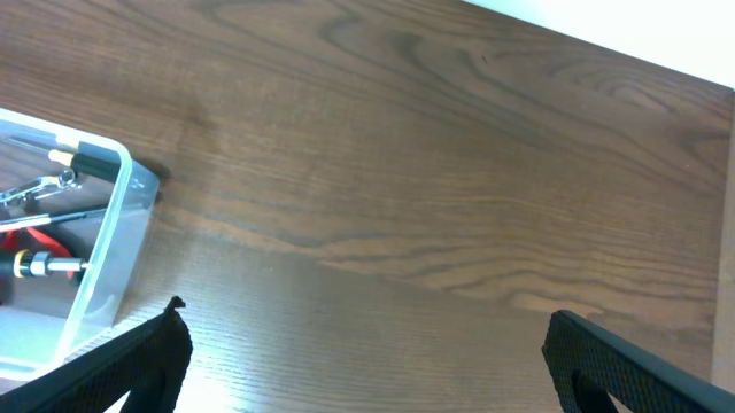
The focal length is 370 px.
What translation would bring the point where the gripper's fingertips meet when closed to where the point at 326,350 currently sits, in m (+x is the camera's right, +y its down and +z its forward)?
(-0.039, 0.119, 0.298)

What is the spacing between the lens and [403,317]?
408 millimetres

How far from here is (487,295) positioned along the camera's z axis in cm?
42.4

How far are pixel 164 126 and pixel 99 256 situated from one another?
167 mm

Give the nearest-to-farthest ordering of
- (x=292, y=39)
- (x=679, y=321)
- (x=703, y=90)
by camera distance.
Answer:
1. (x=292, y=39)
2. (x=679, y=321)
3. (x=703, y=90)

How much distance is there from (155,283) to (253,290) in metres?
0.10

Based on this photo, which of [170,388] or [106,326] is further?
[106,326]

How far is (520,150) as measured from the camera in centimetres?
45.1

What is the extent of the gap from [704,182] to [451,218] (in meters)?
0.35

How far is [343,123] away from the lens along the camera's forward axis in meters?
0.42

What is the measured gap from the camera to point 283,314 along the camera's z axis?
1.282 feet

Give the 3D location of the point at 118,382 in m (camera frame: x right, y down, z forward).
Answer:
(-0.047, 0.034, 0.070)

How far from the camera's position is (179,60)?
405mm

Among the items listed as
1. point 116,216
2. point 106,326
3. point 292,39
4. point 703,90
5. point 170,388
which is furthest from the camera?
point 703,90

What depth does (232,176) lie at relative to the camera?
399 mm

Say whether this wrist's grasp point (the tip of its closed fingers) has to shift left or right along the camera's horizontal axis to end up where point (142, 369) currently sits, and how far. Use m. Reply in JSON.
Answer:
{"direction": "left", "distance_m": 0.046}

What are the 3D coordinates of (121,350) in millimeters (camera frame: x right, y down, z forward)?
(-47, 28, 71)

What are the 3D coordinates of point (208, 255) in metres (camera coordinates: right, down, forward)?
(-0.162, 0.053, 0.387)

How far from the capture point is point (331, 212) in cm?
41.0

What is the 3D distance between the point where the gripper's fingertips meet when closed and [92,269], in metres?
0.28

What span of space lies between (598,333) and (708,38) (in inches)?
21.88

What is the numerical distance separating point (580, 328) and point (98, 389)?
0.10 meters

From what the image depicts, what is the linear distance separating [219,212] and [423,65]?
0.945 feet

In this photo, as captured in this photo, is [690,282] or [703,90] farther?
[703,90]

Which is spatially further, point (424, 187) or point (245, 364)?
point (424, 187)

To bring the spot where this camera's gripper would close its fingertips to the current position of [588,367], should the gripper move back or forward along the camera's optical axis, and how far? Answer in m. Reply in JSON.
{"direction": "back", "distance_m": 0.018}

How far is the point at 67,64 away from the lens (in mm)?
388
